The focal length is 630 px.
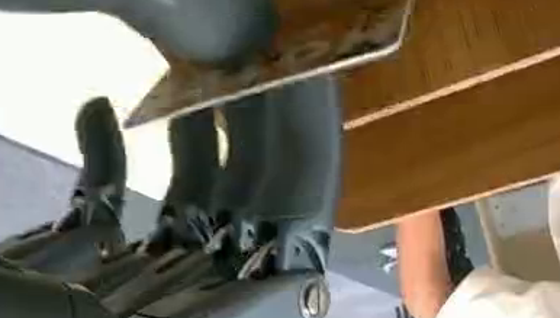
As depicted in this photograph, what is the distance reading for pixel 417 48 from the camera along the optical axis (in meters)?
0.14

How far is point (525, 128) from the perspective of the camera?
157mm

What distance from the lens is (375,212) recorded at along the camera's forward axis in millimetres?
168

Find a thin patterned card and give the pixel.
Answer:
(295, 51)

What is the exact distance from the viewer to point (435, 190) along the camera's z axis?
0.16 meters

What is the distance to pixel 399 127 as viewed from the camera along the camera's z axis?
17.1 centimetres

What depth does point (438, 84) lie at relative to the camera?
14.0 centimetres

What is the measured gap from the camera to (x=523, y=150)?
156 mm
